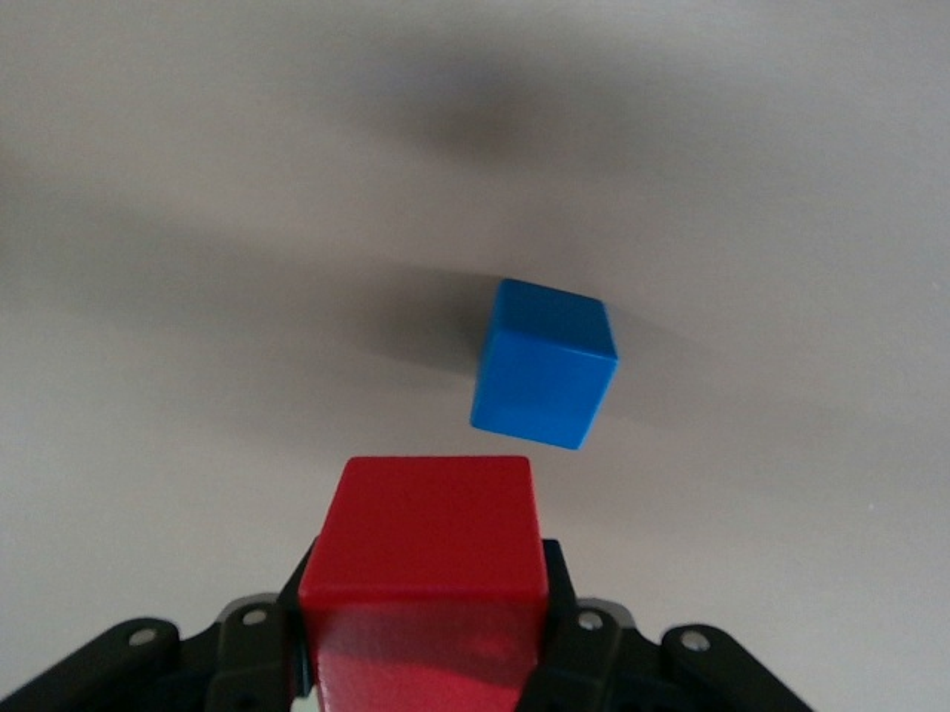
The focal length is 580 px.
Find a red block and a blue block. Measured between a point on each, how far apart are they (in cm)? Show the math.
Red block: at (422, 548), depth ≈ 13.1 cm
Blue block: at (544, 364), depth ≈ 22.6 cm
Difference across the image ≈ 5.6 cm
Depth difference = 22.6 - 13.1 = 9.5 cm
Straight-line distance = √(difference across the image² + depth difference²) = √(5.6² + 9.5²) = 11.0 cm
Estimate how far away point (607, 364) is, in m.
0.224
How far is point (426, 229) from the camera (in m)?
0.250
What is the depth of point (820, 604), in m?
0.358
